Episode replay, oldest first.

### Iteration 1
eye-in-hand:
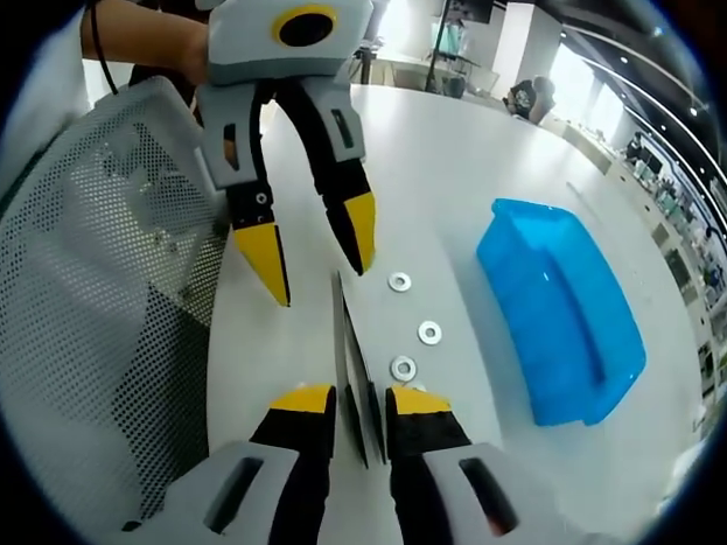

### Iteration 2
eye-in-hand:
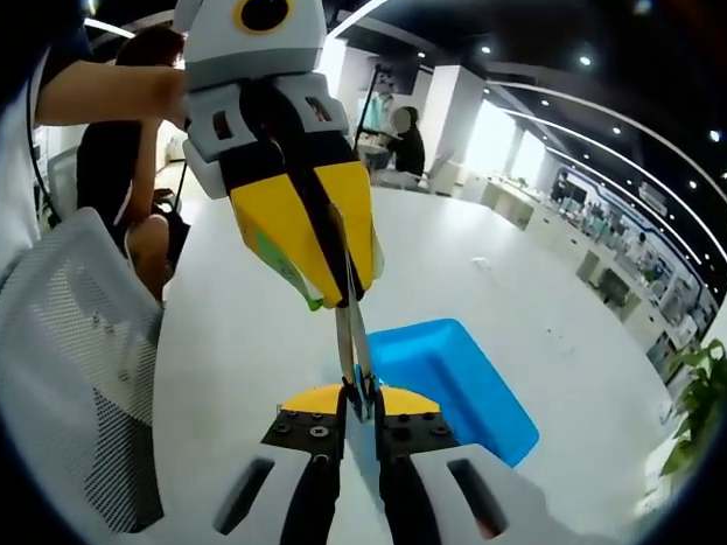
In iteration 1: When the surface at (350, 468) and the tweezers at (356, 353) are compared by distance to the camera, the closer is the surface at (350, 468).
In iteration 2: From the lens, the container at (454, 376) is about 244 mm away.
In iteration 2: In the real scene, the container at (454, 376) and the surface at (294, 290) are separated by 222 mm, point to point.
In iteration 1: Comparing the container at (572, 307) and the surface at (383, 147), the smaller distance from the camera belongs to the container at (572, 307).
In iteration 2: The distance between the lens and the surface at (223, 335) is 226 mm.
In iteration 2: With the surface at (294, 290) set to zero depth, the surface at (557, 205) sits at 3299 mm.
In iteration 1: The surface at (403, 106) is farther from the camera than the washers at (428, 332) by 285 mm.
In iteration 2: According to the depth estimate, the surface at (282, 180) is 75 mm from the camera.
